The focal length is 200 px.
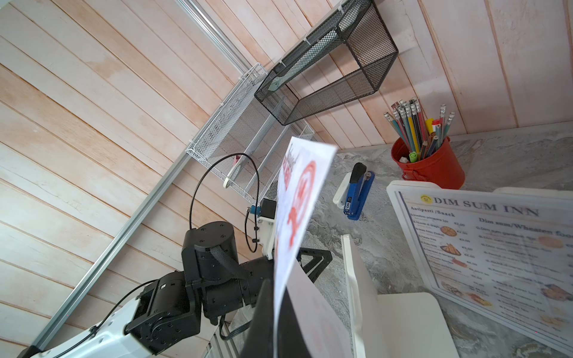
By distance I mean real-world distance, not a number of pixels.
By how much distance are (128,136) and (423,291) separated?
808 millimetres

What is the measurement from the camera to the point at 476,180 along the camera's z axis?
0.399 m

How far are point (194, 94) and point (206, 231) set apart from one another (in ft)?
1.808

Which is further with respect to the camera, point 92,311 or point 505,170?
point 92,311

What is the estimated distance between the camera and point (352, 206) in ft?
1.810

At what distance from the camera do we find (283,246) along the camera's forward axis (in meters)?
0.078

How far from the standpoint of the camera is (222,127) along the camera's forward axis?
63.6 cm

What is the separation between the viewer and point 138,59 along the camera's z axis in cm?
60.7

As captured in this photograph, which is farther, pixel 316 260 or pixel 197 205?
pixel 197 205

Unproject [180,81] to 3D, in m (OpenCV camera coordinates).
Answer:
(-0.312, -0.291, 0.659)

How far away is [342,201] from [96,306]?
2.550ft

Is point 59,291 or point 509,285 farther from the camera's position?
point 59,291

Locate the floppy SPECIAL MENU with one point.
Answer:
[297, 201]

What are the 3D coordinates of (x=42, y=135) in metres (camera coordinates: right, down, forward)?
(-0.601, -0.098, 0.515)

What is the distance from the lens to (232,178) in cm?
65.9

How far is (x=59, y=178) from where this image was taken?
53.2 cm

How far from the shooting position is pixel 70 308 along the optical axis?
1.713 ft

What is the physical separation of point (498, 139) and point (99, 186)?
980 mm

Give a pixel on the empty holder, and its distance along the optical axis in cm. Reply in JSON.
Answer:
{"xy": [357, 294], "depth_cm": 24.1}
